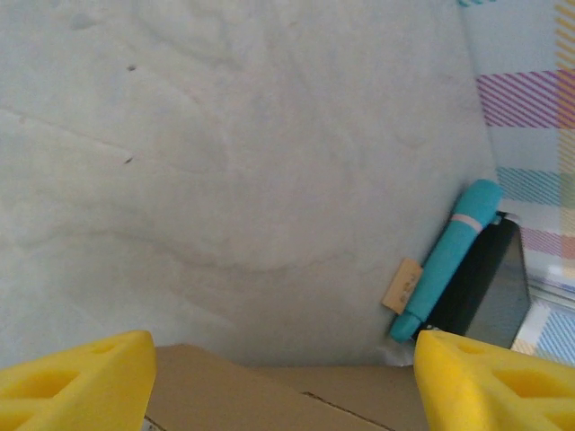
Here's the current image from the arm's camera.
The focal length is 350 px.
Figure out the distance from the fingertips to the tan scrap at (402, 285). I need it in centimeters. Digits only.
34.4
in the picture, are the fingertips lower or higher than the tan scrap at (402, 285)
lower
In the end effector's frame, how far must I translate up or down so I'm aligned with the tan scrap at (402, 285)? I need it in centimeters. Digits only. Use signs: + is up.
-17.7
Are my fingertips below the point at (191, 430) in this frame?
no
